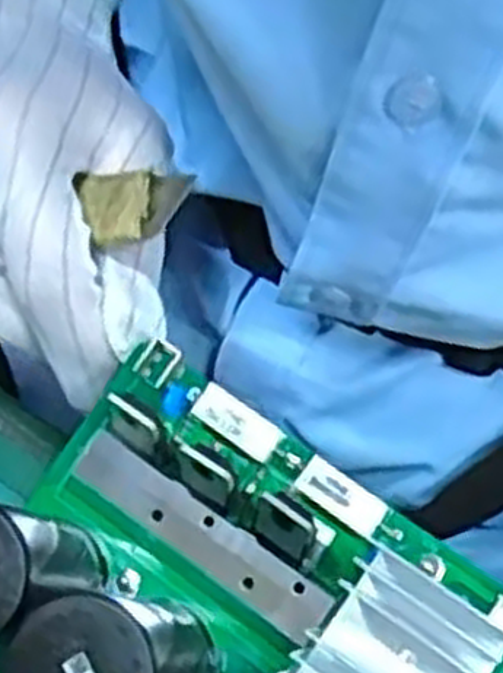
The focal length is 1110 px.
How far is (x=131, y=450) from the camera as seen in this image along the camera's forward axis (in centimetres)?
29.5

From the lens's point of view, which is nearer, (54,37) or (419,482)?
(54,37)

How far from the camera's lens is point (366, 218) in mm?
276

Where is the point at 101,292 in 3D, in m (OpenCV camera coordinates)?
(-0.040, -0.011, 0.295)

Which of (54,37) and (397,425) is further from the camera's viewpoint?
(397,425)

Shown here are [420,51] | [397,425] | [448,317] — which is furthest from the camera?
[397,425]

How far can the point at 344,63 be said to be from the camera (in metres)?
0.24

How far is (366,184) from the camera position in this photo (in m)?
0.27

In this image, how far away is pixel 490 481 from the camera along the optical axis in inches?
15.25

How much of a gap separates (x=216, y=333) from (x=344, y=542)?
125mm

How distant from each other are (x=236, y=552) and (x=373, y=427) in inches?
4.56

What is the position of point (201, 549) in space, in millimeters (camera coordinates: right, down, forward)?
(-13, 55, 284)

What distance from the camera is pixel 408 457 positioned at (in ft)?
1.27

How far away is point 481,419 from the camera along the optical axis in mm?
388

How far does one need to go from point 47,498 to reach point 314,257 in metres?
0.10

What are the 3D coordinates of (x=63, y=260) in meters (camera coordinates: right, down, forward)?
(-0.048, -0.019, 0.289)

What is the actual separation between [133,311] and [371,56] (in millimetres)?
100

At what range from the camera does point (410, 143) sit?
0.824ft

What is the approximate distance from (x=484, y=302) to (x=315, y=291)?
46 millimetres

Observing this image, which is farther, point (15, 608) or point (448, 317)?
point (448, 317)

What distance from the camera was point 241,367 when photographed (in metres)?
0.38

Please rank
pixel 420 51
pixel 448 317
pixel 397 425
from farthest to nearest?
1. pixel 397 425
2. pixel 448 317
3. pixel 420 51
